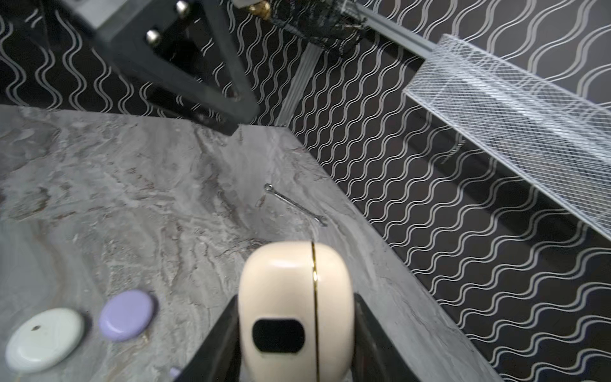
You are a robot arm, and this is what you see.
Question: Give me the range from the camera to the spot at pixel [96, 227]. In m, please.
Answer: 0.300

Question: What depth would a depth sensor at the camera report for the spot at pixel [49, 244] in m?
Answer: 0.263

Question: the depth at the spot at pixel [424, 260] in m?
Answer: 0.567

